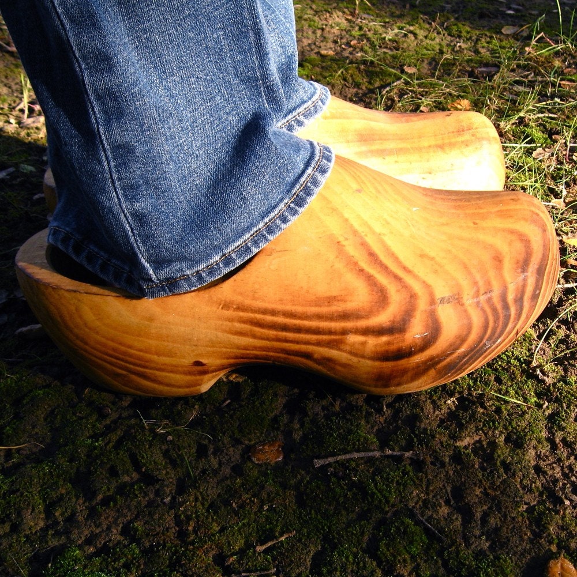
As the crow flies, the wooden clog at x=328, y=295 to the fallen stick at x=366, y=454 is 10.3 centimeters.
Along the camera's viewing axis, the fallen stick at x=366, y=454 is 55.5 centimeters out.
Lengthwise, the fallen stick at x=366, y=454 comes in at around 6.0 centimeters.
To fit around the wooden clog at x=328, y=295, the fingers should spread 12.0 centimeters.
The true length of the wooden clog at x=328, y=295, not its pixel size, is 28.7 centimeters.
